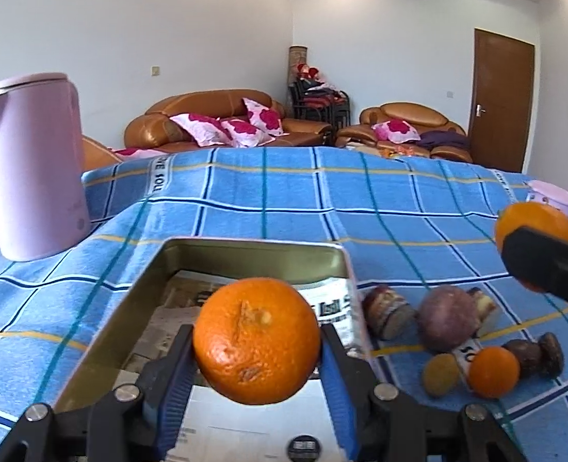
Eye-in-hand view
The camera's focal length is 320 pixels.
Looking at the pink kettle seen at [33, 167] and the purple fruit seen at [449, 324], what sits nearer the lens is the purple fruit.
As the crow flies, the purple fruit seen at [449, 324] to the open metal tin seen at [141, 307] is 21.8 centimeters.
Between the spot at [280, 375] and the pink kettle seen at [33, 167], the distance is 34.1 centimeters.
